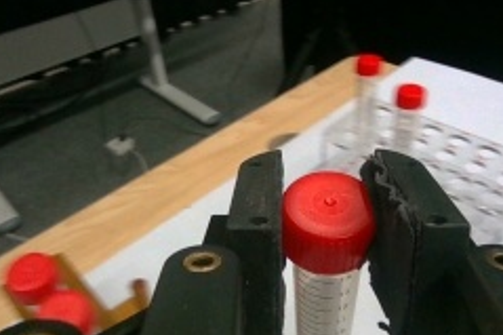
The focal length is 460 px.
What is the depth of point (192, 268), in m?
0.068
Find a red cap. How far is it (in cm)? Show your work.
Position in the image: (329, 215)
Edges: (328, 171), (328, 272)
Size in the image = 272 - 171 = 101 px
Real size ≈ 2.0 cm
Depth = focal length · real size / size in the image = 460 · 2.0 / 101 = 9.1 cm
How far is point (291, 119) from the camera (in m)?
0.567
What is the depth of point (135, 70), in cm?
205.2
